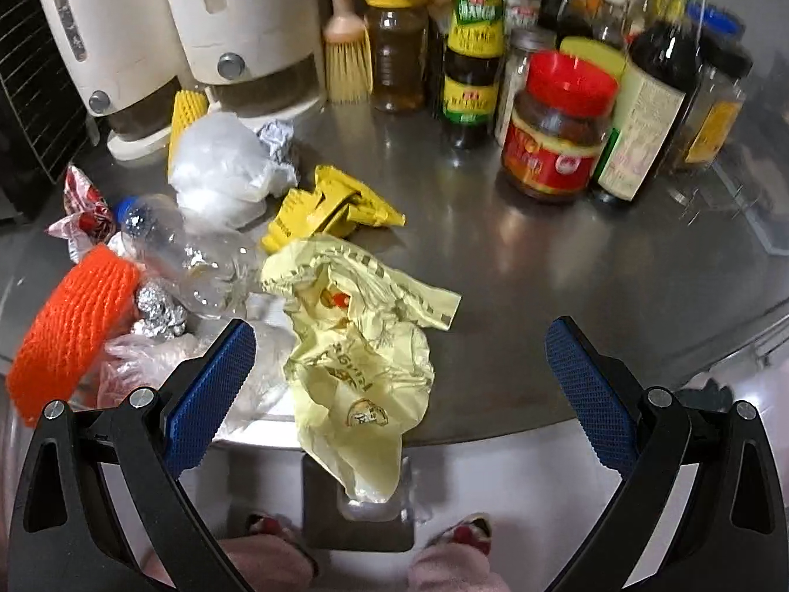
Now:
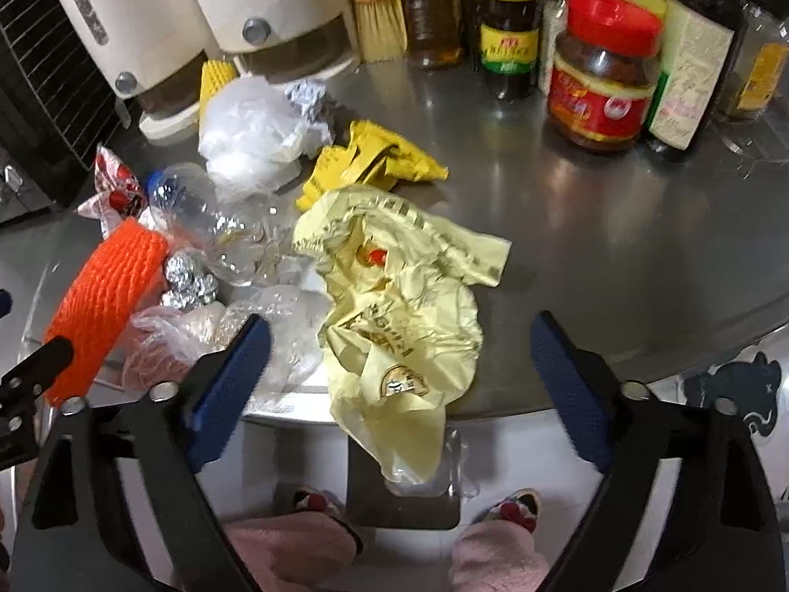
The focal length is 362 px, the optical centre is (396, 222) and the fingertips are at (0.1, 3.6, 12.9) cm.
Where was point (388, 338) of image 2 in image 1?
[351, 374]
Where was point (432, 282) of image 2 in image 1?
[390, 325]
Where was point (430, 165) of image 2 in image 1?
[389, 212]
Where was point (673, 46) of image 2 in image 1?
[626, 105]
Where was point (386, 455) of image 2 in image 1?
[348, 477]
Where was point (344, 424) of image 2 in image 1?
[311, 449]
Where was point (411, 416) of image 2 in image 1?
[372, 443]
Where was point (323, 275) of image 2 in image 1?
[289, 314]
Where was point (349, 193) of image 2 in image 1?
[316, 242]
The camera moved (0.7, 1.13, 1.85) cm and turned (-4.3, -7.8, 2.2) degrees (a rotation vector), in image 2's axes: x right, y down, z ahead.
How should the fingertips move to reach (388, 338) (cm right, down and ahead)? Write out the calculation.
In image 1: (351, 374)
Lens distortion: too large to triangulate
Estimated depth ≈ 15.1 cm
Right of the camera ≈ -0.4 cm
Down from the camera ≈ 5.0 cm
From the fingertips = (right, down, depth) - fingertips = (-0.4, 5.0, 15.1) - (0.1, 3.6, 12.9) = (-0.5, 1.4, 2.2) cm
Between the fingers? no
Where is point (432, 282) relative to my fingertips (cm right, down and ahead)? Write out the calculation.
In image 1: (390, 325)
Lens distortion: too large to triangulate
Estimated depth ≈ 16.0 cm
Right of the camera = (x - centre x) × depth / focal length = (432 - 396) × 16.0 / 362 = 1.6 cm
Down from the camera = (y - centre y) × depth / focal length = (282 - 222) × 16.0 / 362 = 2.7 cm
From the fingertips = (right, down, depth) - fingertips = (1.6, 2.7, 16.0) - (0.1, 3.6, 12.9) = (1.5, -0.9, 3.1) cm
Between the fingers? no
